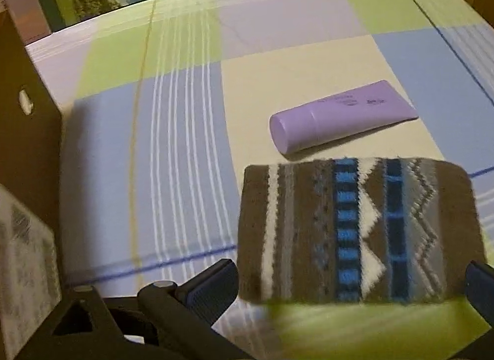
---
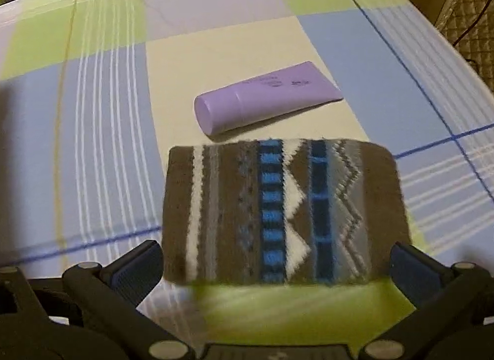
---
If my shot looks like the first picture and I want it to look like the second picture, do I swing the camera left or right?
right

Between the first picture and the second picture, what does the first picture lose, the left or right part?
right

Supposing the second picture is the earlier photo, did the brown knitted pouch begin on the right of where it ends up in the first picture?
no

